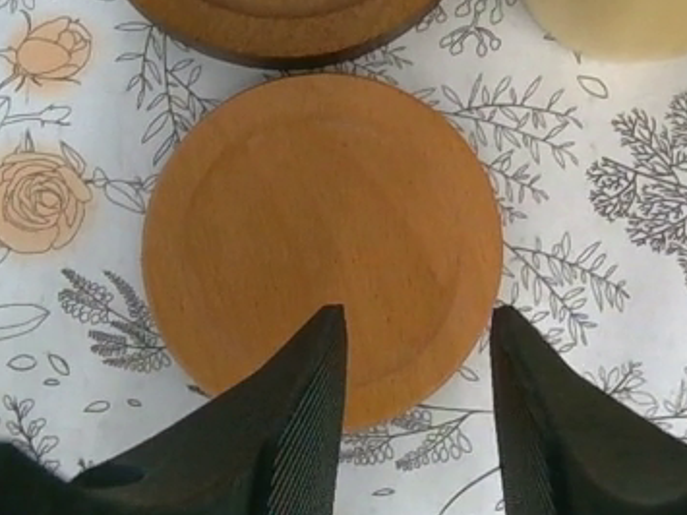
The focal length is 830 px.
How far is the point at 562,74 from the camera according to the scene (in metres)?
0.219

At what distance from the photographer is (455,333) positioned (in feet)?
0.688

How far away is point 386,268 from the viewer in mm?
210

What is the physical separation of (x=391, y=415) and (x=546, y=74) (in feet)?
0.324

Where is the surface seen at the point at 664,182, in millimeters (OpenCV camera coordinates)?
(87, -20, 216)

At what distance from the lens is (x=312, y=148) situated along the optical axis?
0.212 m

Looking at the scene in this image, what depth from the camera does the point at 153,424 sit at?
0.703ft

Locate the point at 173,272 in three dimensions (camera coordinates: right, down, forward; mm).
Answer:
(-41, 3, 211)

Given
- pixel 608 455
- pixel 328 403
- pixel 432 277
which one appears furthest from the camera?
pixel 432 277

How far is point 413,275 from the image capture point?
21.0 cm

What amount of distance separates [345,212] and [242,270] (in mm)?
29

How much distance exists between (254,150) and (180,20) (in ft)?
0.123

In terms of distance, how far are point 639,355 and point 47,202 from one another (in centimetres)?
15.7

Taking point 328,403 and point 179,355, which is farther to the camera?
point 179,355

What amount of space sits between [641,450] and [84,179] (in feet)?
0.566

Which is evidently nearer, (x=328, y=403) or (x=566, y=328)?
(x=328, y=403)

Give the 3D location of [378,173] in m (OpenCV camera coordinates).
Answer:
(0.009, -0.022, 0.211)

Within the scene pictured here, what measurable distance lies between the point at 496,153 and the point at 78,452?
12.9 centimetres

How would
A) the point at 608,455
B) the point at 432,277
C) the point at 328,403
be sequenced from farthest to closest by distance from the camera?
the point at 432,277 → the point at 328,403 → the point at 608,455

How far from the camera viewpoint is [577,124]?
0.713ft

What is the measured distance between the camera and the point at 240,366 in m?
0.210

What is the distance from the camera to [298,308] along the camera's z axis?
210 mm
